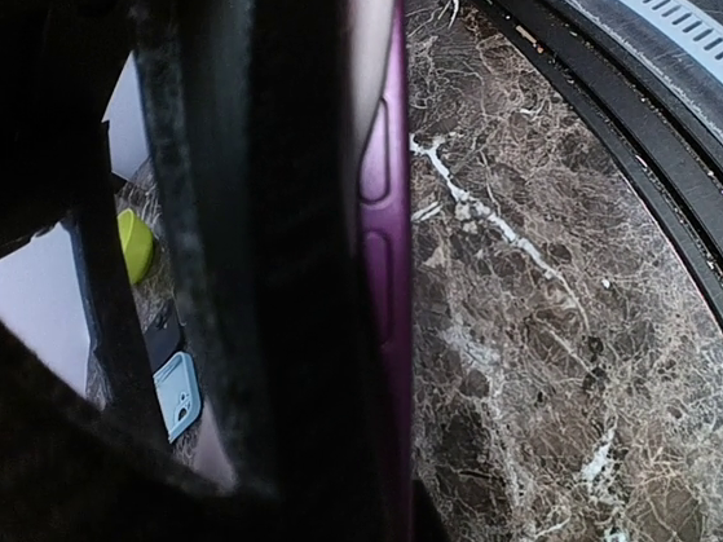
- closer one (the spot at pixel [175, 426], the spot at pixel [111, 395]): The spot at pixel [111, 395]
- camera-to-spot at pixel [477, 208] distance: 26.9 centimeters
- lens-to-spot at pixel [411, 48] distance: 36.9 centimeters
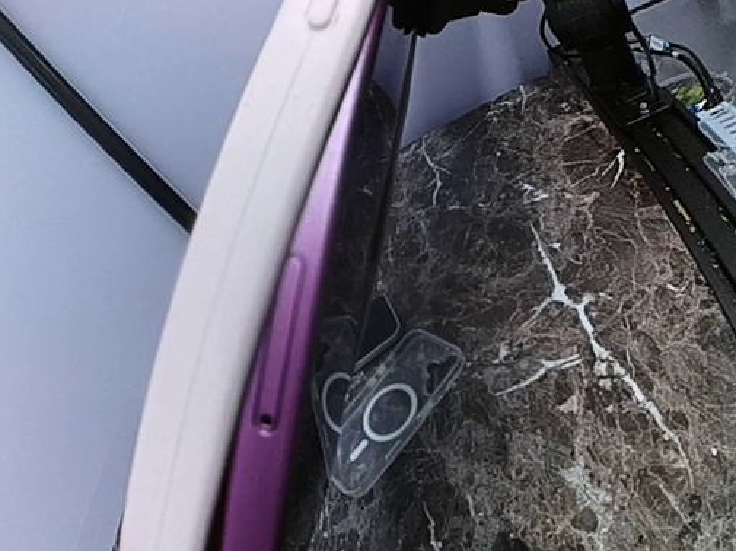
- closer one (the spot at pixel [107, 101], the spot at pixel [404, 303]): The spot at pixel [404, 303]
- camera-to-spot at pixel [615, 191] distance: 42.1 centimeters
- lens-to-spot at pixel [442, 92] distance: 74.7 centimeters
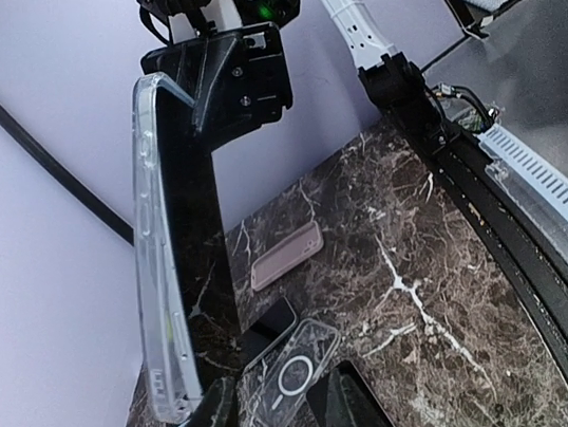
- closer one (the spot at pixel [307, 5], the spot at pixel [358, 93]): The spot at pixel [307, 5]
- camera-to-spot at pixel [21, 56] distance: 68.4 centimeters
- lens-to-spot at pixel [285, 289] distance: 57.4 centimeters
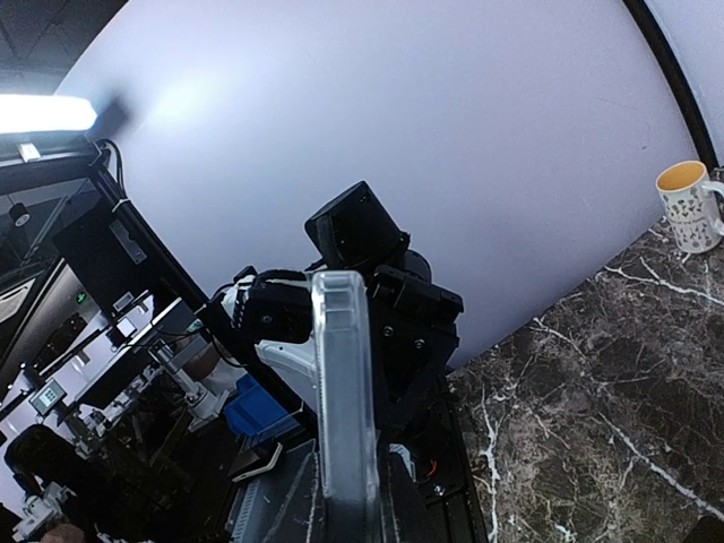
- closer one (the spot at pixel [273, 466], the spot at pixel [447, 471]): The spot at pixel [447, 471]
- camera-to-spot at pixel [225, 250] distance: 66.7 centimeters
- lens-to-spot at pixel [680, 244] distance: 45.0 centimeters
